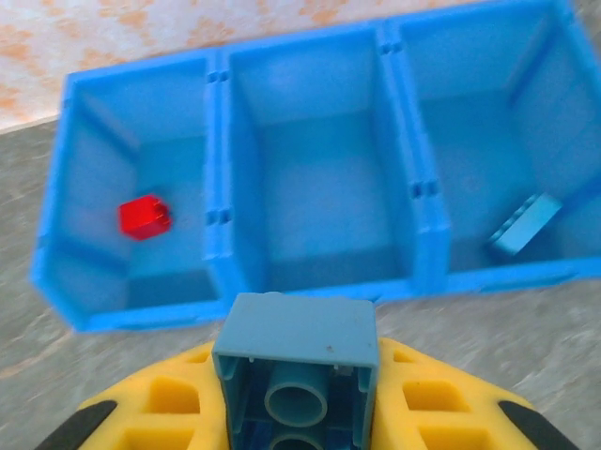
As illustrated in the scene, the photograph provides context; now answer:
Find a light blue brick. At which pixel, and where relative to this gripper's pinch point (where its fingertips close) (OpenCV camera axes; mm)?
[297, 347], offset (-2, -11, -23)

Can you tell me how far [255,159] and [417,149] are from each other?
6.79 inches

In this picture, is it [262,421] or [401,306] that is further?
[401,306]

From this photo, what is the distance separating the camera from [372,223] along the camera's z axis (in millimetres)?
372

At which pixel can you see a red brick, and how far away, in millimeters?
[144,217], 373 millimeters

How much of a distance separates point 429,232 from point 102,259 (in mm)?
298

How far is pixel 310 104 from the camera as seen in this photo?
40.5cm

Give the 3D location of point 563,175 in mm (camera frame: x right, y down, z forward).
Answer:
(231, -41, 324)

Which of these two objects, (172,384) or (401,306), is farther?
(401,306)

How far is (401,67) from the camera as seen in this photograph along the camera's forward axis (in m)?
0.303

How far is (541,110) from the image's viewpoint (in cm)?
34.7

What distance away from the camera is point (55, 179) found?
30.9cm

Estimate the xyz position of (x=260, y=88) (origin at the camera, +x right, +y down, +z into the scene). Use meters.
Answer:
(-0.045, -0.137, 0.375)

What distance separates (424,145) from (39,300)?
421mm

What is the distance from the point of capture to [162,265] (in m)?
0.387

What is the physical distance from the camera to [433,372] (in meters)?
0.073

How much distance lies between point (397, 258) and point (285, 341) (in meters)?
0.293

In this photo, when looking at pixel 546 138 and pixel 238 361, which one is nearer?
pixel 238 361

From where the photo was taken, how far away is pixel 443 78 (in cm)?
38.4
